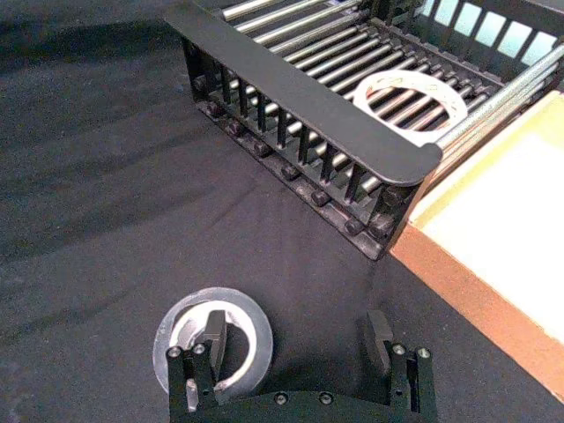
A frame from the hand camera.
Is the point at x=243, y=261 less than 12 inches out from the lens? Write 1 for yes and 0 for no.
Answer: 1
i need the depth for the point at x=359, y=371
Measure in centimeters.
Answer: 18.8 centimeters
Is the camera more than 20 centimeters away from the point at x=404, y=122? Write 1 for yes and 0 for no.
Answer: 1
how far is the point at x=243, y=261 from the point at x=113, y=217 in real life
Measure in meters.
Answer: 0.101 meters
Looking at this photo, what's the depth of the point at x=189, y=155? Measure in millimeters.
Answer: 283 millimeters
